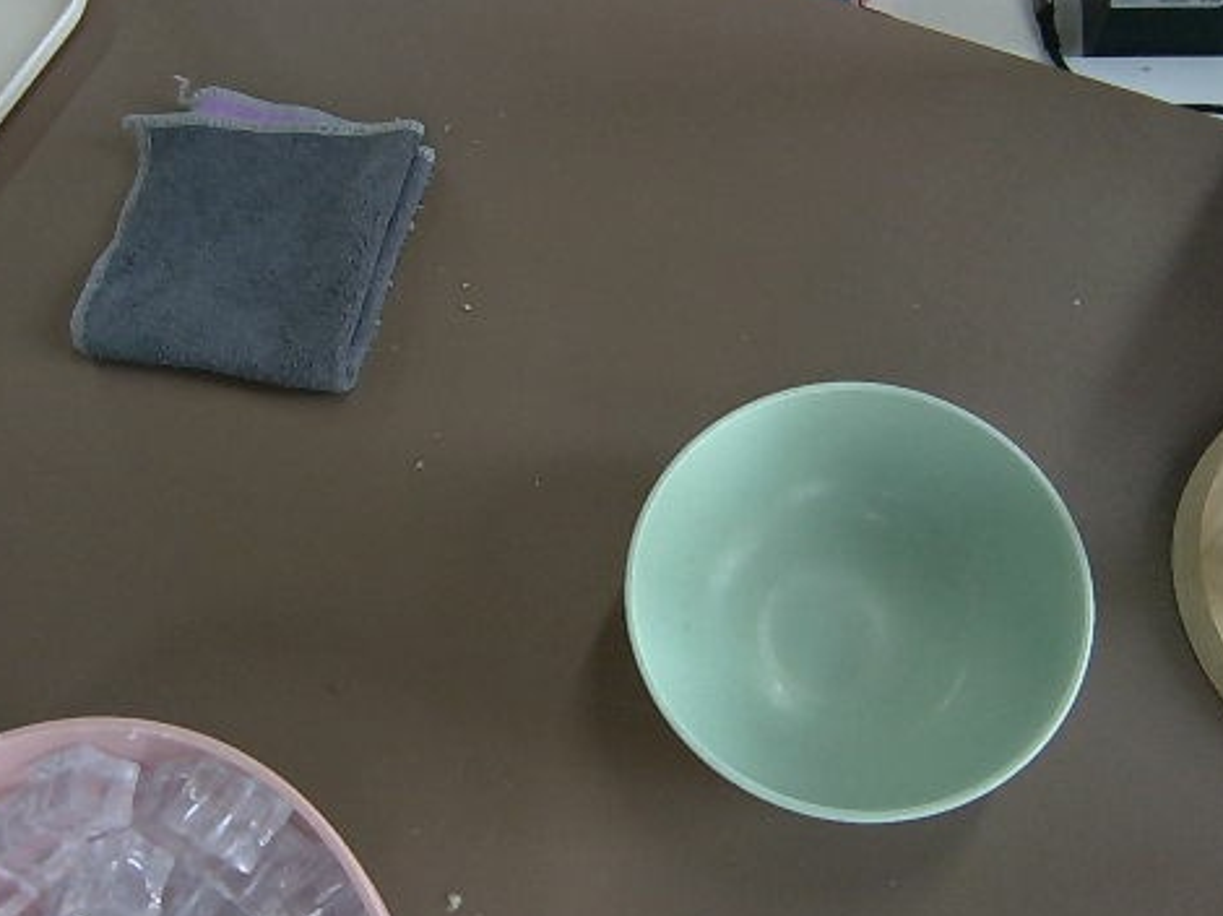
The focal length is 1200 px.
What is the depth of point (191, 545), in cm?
45.9
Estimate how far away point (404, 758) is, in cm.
41.6
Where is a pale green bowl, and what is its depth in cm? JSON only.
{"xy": [857, 586], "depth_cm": 40.2}
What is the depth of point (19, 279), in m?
0.519
